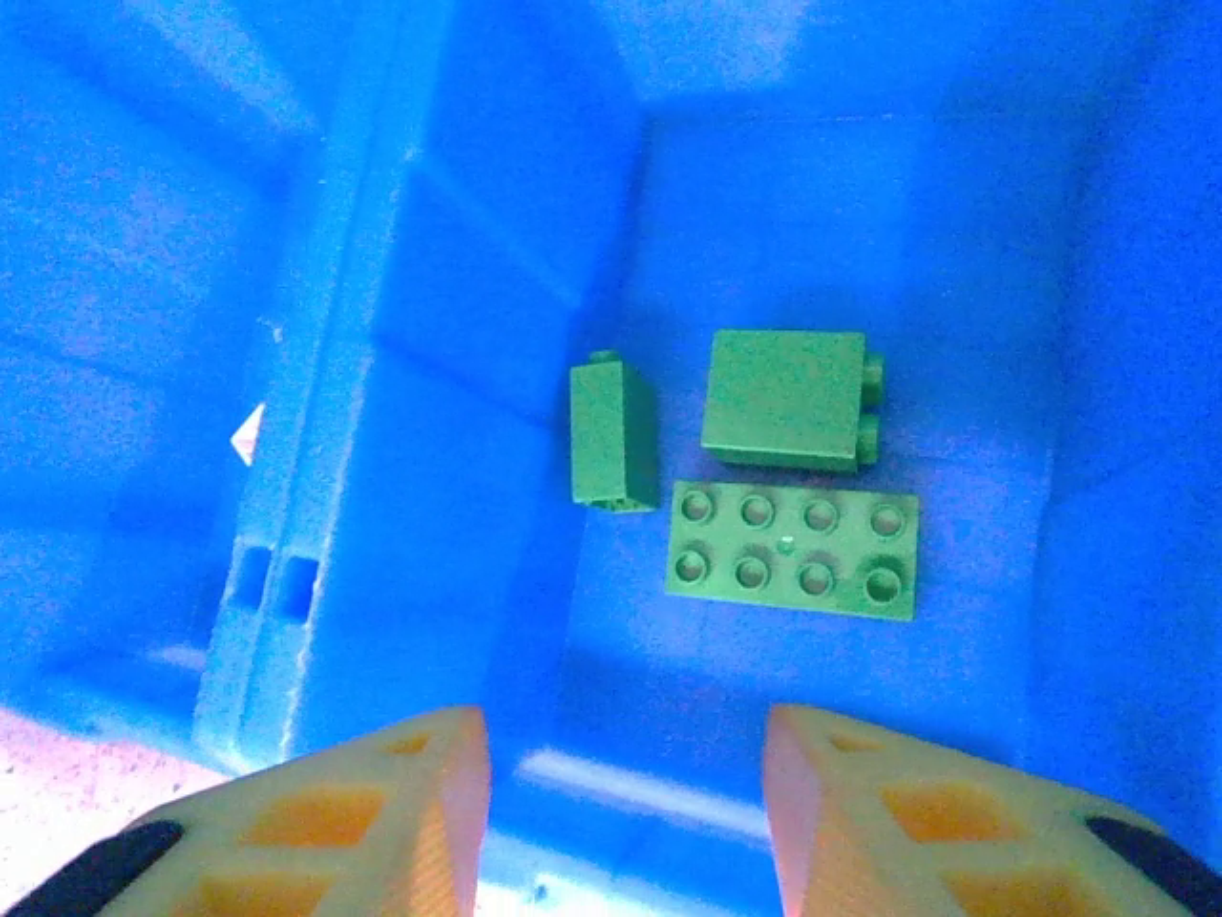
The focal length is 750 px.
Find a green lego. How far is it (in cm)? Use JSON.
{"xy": [804, 549], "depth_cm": 19.1}
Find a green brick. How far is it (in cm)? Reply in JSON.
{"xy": [613, 411], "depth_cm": 20.2}
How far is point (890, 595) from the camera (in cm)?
18.3
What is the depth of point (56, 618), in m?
0.236
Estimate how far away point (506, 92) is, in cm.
16.7
